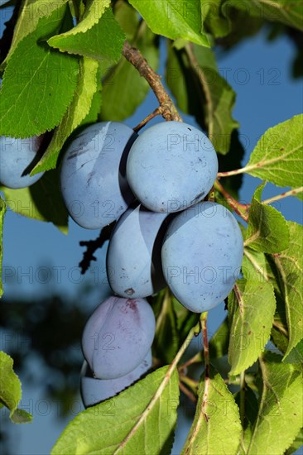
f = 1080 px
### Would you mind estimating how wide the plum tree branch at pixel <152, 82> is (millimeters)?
It measures about 5 millimeters.

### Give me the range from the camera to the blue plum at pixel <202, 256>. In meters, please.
Somewhere near 0.417 meters.

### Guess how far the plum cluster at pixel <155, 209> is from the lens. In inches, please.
16.5 inches, roughly.

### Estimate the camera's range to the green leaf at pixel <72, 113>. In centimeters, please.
42.2 centimeters.

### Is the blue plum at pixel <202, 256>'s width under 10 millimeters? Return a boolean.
False

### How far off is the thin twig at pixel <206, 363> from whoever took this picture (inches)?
About 18.6 inches.

